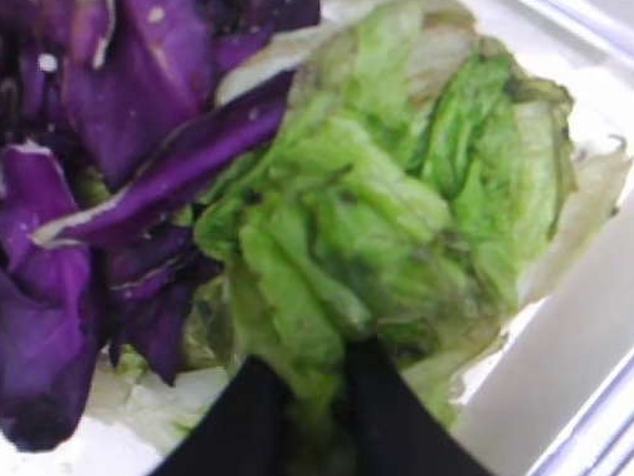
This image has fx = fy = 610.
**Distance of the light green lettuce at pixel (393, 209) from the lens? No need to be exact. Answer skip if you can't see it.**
About 10 centimetres.

